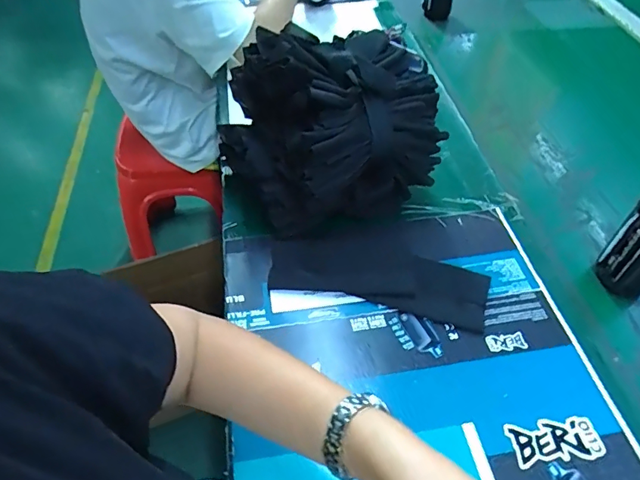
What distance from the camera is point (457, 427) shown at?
17.21 inches

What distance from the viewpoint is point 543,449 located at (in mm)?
422

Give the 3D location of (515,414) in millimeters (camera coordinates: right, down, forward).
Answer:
(192, 171, 443)

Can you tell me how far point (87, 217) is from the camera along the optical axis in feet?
4.26

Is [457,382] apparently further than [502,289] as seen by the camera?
No

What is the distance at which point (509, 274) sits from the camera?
0.54 metres

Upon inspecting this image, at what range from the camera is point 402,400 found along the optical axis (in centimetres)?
45.7

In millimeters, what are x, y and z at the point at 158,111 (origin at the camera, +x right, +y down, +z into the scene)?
(-336, -268, 945)

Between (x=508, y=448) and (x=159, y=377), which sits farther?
(x=508, y=448)

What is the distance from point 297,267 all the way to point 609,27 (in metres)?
0.87

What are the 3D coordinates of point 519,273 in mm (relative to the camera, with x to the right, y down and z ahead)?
(240, 40, 545)

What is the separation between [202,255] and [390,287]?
0.64 meters

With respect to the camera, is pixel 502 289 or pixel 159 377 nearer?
pixel 159 377

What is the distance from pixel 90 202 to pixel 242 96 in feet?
3.02

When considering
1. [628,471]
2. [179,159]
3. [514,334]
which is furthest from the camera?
[179,159]

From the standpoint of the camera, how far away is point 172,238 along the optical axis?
136.9cm

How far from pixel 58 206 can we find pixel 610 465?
55.38 inches

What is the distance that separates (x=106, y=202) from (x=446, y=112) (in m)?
1.00

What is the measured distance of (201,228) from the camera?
1410 millimetres

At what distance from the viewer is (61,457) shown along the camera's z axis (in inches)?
7.80

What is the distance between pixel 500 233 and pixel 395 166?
171 mm

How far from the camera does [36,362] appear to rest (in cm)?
20.8

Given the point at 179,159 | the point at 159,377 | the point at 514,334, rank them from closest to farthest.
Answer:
the point at 159,377, the point at 514,334, the point at 179,159
